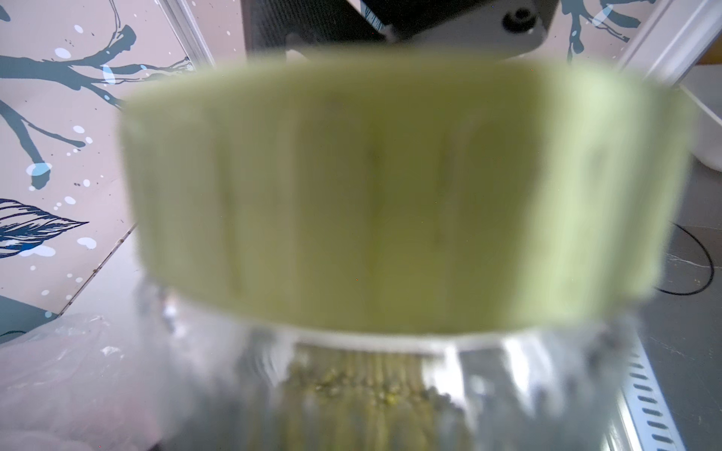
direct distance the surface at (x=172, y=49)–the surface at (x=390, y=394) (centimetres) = 81.2
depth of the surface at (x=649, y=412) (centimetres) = 27.9
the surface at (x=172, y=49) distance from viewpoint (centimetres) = 60.1
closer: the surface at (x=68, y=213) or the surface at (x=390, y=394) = surface at (x=390, y=394)
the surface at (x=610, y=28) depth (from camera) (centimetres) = 48.4
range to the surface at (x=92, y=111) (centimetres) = 47.6
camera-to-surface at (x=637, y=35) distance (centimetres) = 47.5
